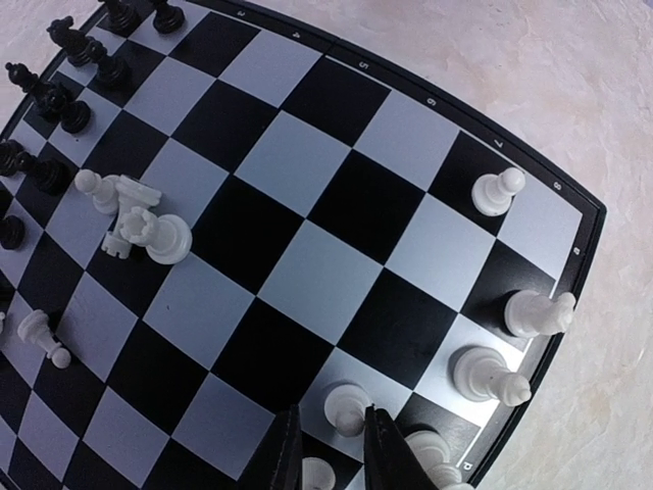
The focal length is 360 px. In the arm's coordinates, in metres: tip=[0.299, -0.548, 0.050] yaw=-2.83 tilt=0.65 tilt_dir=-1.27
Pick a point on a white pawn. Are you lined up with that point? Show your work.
White pawn: at (347, 400)
Where the gripper would land if lowered straight down: (331, 410)
Error right in the image ≈ 0.006 m
Error up in the image ≈ 0.002 m
Image right, in the arm's axes = (cos(yaw), sin(yaw)) = (cos(-2.83), sin(-2.83)) = (-0.952, -0.307)
Image up, in the arm's axes = (-sin(yaw), cos(yaw)) = (0.307, -0.952)
Move = error right · image right + error up · image up = 0.006 · (-0.952, -0.307) + 0.002 · (0.307, -0.952) = (-0.005, -0.004) m
Target = tip + move = (0.299, -0.548) + (-0.005, -0.004) = (0.294, -0.552) m
Length of the move = √((-0.005)² + (-0.004)²) = 0.006 m
Lined up (within 0.02 m)? 0.006 < 0.02, so yes
